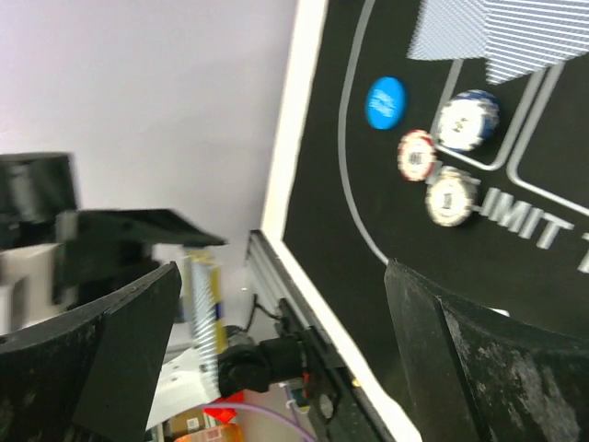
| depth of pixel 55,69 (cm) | 49 |
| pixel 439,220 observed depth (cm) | 29 |
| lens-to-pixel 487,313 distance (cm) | 9 |
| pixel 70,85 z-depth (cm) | 51 |
